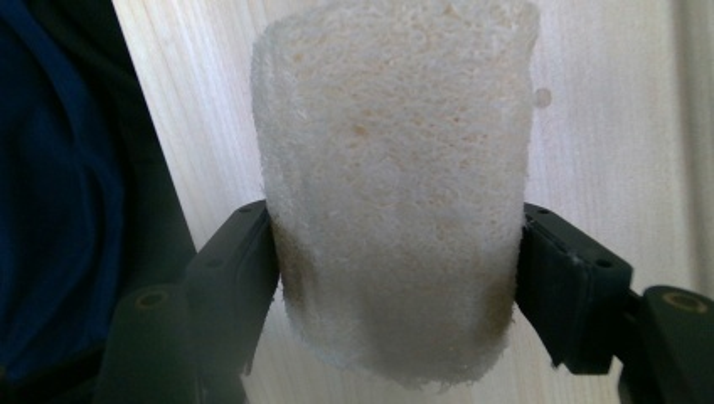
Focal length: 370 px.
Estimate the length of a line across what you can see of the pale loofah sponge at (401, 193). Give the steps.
True size ≈ 5.3 cm
Opposite edges: (265, 193), (524, 193)
Size in the image = 524 - 265 = 259 px
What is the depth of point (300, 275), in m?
0.081
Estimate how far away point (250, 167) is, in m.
0.151
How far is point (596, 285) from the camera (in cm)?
6.5
